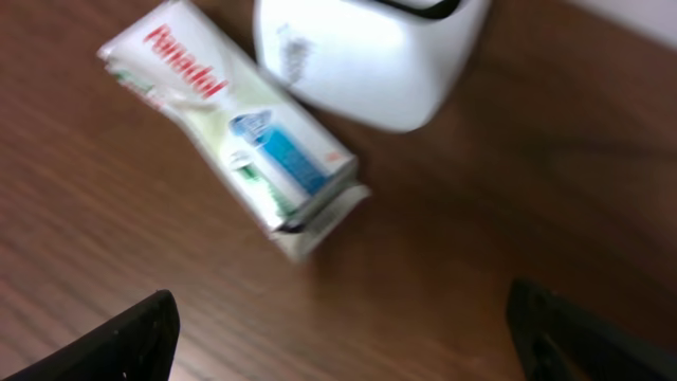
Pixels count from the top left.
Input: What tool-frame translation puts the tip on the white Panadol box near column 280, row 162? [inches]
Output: Left: 1.0 inches, up: 0.7 inches and forward: 2.9 inches
